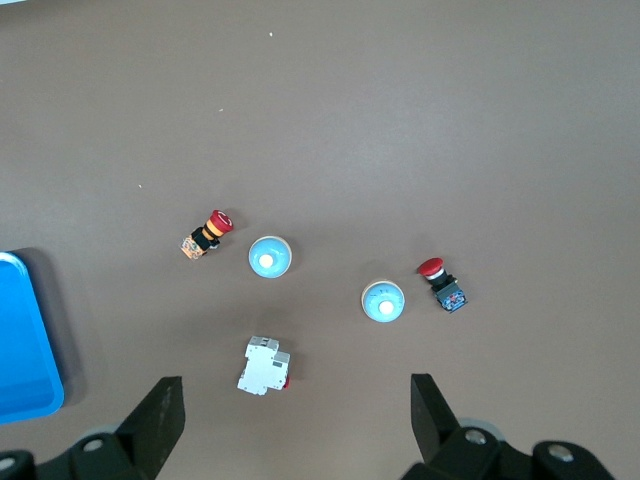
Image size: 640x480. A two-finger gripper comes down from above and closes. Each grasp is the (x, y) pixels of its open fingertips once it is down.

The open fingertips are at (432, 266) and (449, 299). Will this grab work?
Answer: No

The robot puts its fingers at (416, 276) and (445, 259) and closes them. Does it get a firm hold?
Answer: Yes

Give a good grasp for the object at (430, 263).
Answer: [[425, 293], [457, 272]]

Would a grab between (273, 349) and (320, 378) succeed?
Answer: No

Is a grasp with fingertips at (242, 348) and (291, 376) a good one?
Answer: Yes

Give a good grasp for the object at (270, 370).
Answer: [[242, 357], [293, 370]]

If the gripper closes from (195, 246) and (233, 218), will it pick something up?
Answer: No

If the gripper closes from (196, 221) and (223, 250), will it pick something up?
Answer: Yes

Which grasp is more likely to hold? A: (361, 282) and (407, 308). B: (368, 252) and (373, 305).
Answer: A

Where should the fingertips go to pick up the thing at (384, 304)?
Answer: [[357, 309], [406, 287]]

